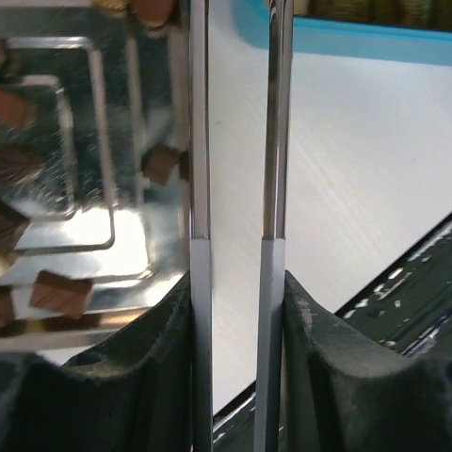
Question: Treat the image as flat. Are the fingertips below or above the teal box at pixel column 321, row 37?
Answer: In the image, the fingertips are below the teal box at pixel column 321, row 37.

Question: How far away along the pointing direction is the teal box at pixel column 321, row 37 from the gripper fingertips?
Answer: 14.5 cm more.

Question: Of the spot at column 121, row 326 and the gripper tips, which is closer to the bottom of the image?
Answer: The spot at column 121, row 326 is nearer the bottom of the image than the gripper tips.

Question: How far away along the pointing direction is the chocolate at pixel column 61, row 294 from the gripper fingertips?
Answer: 5.1 cm more.

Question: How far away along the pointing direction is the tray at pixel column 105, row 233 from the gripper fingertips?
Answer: 8.9 cm more.

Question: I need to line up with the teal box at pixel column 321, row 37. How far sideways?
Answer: It's 4.7 cm right.

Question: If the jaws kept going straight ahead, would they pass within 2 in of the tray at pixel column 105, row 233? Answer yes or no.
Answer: No

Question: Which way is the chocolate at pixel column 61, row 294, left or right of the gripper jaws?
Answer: Left for the chocolate at pixel column 61, row 294.

